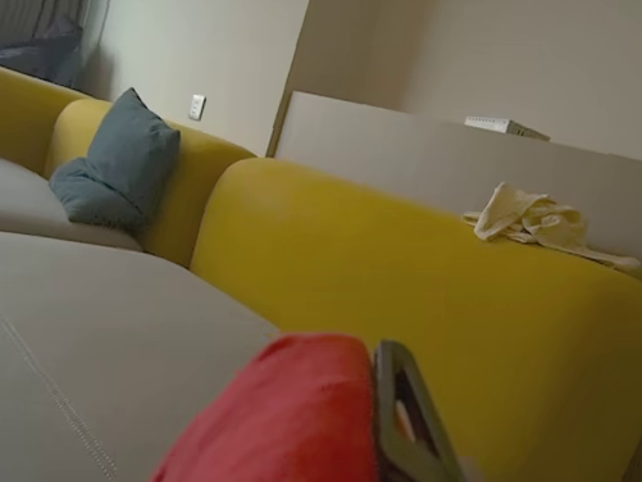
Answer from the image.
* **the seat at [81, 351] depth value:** 81.9 cm
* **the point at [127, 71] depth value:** 266.9 cm
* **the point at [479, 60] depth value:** 172.2 cm
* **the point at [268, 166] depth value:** 148.8 cm
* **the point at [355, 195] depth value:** 124.1 cm
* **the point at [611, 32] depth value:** 145.2 cm
